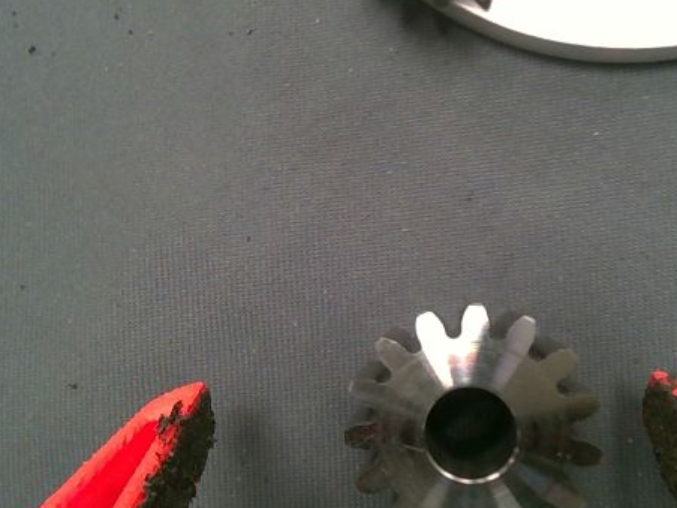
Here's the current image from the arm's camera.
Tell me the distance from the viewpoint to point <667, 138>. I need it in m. The camera is 0.109 m from point <667, 138>.
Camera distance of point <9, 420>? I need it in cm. Roughly 12.7 cm.
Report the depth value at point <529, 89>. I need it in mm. I'd say 114 mm.
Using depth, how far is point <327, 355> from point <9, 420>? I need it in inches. Just about 2.8 in.
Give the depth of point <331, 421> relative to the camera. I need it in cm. Maybe 11.6 cm.
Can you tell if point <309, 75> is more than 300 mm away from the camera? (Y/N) N
